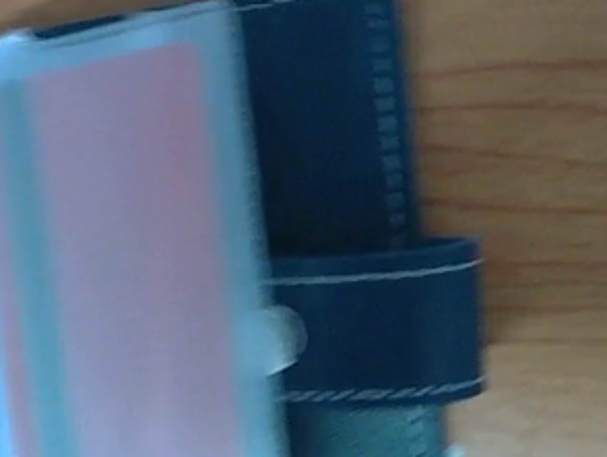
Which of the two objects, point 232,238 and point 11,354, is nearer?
point 232,238

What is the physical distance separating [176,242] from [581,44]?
6.5 cm

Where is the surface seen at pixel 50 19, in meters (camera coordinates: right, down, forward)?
(-0.045, -0.037, 0.141)

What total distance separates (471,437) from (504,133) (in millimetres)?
48

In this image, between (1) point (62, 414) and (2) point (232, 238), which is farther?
(1) point (62, 414)

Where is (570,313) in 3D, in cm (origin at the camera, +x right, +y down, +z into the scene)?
(4.0, 1.3, 12.3)

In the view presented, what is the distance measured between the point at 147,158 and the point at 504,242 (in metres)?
0.06

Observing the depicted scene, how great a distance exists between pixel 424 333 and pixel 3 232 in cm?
7.3

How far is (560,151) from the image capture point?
0.396 ft

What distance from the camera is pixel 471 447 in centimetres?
13.0

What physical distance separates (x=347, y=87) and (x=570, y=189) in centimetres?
3.6

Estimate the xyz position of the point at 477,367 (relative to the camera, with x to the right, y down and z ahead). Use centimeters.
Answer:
(2.5, 2.0, 11.5)

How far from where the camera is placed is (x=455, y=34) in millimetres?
123

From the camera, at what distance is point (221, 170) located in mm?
109

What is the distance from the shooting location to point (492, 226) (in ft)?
0.41

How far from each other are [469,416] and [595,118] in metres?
0.05

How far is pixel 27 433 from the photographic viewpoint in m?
0.14

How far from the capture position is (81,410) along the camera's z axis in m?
0.13

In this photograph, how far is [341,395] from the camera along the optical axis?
0.11 metres

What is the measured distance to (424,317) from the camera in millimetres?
112
